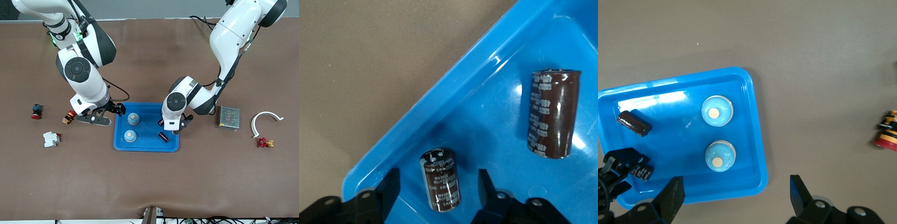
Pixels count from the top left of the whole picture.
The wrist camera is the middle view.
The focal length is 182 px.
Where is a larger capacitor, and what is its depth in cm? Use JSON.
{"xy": [553, 114], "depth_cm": 12.1}
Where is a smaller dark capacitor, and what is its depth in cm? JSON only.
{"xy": [440, 185], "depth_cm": 14.6}
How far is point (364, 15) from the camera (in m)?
0.143
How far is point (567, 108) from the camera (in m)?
0.118
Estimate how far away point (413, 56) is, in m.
0.148
